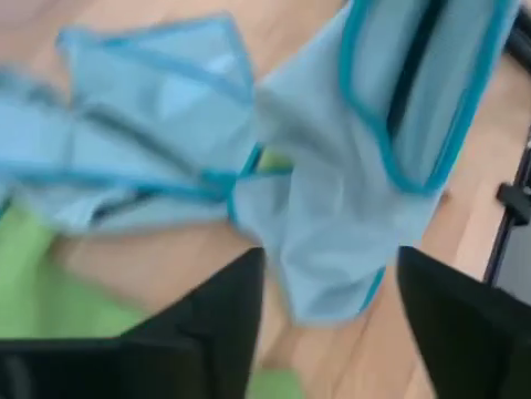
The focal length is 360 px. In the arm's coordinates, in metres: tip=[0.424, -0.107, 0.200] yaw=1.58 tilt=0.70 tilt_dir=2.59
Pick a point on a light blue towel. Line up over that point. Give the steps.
Light blue towel: pixel (132, 161)
Going straight down, the gripper lands at: (211, 279)
Offset right in the image ≈ -0.065 m
Offset up in the image ≈ 0.079 m
Image right, in the arm's axes = (cos(yaw), sin(yaw)) = (cos(1.58), sin(1.58)) = (-0.009, 1.000)
Image up, in the arm's axes = (-sin(yaw), cos(yaw)) = (-1.000, -0.009)
Move = offset right × image right + offset up × image up = -0.065 × (-0.009, 1.000) + 0.079 × (-1.000, -0.009) = (-0.078, -0.066) m
Goal = tip + move = (0.424, -0.107) + (-0.078, -0.066) = (0.346, -0.173) m
Distance to move = √((-0.078)² + (-0.066)²) = 0.102 m
Lined up to begin with (within 0.02 m)? 0.102 ≥ 0.02, so no
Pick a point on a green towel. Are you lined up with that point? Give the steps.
Green towel: pixel (13, 297)
Going straight down, the gripper lands at: (211, 279)
Offset right in the image ≈ -0.121 m
Offset up in the image ≈ -0.012 m
Image right, in the arm's axes = (cos(yaw), sin(yaw)) = (cos(1.58), sin(1.58)) = (-0.009, 1.000)
Image up, in the arm's axes = (-sin(yaw), cos(yaw)) = (-1.000, -0.009)
Move = offset right × image right + offset up × image up = -0.121 × (-0.009, 1.000) + (-0.012) × (-1.000, -0.009) = (0.013, -0.121) m
Goal = tip + move = (0.424, -0.107) + (0.013, -0.121) = (0.437, -0.228) m
Distance to move = √(0.013² + (-0.121)²) = 0.122 m
Lined up (within 0.02 m)? 0.122 ≥ 0.02, so no
